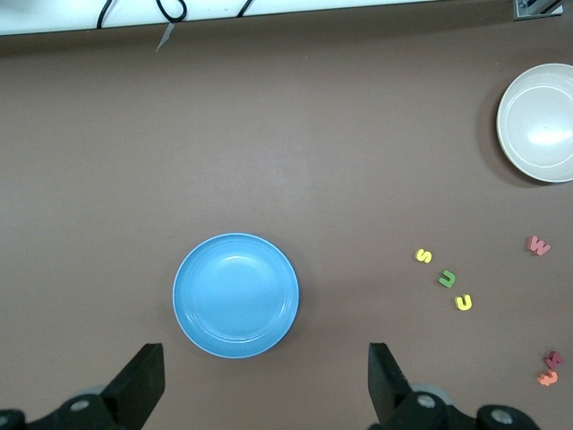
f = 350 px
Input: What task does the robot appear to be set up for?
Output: It seems to be set up for picking up small letter-shaped pieces and perhaps placing them on a plate.
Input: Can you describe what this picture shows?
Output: A view from above shows dark gripper parts at the bottom edge, with two round dishes and some small colourful pieces on a brownish-grey surface.
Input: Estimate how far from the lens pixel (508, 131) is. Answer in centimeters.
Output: 58.5 cm
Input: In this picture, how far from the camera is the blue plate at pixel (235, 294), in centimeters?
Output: 56.5 cm
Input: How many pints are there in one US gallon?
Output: There are eight pints in one US gallon.
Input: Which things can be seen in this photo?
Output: There is a blue plate, a white dish, several small colourful letter-like pieces, dark gripper parts and some black cable near the top edge.
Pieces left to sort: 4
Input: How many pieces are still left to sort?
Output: 4 pieces
